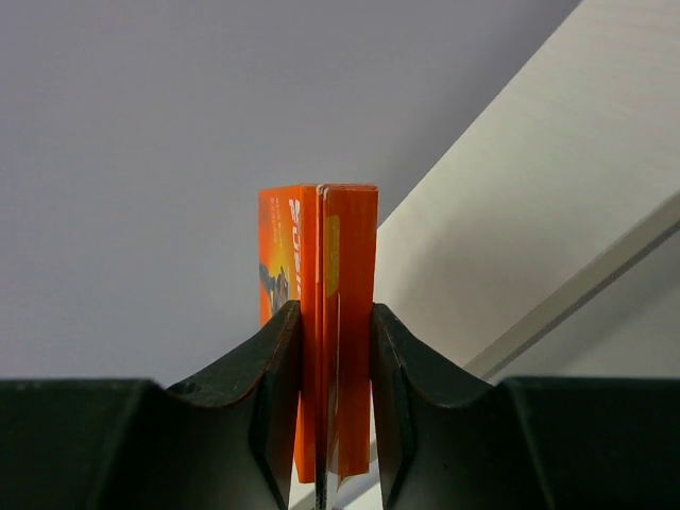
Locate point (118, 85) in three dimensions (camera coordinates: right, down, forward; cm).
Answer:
(-19.0, -14.6, 35.9)

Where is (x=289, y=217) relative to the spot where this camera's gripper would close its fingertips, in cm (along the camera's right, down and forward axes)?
(-1.4, -3.2, 0.1)

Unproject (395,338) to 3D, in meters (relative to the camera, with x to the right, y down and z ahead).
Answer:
(0.014, 0.021, 0.105)

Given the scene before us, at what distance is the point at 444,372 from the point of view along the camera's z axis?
83 mm

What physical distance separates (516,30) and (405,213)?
18.7cm

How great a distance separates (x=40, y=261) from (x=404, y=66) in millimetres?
420

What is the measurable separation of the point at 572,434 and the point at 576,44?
354 mm

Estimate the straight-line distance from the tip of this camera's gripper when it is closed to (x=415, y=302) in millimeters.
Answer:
171

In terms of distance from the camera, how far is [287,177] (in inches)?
16.48

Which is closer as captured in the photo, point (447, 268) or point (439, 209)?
point (447, 268)

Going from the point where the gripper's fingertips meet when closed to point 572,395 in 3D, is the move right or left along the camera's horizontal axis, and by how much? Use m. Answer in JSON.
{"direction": "right", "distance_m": 0.021}

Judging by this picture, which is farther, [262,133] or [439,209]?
[262,133]

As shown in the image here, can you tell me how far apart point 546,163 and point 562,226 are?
0.056 m

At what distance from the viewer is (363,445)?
14.0 centimetres

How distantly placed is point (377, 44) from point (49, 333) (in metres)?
0.483

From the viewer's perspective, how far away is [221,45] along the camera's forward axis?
0.351 m

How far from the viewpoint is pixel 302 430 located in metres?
0.129

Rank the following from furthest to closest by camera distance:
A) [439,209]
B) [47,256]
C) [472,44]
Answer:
[47,256], [472,44], [439,209]

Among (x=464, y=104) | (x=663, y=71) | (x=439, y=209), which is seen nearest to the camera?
(x=663, y=71)

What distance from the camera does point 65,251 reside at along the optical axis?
437 mm

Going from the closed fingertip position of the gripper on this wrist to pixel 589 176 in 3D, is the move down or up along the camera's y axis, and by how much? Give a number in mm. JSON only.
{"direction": "up", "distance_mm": 62}

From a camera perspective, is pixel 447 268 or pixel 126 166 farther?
pixel 126 166

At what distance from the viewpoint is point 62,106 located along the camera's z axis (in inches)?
14.32

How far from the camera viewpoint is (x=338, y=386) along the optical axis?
13.3 centimetres

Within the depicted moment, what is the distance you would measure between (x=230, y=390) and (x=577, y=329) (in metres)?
0.529

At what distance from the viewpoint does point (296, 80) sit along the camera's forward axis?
372 mm

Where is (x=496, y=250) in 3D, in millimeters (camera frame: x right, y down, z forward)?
(102, -2, 268)
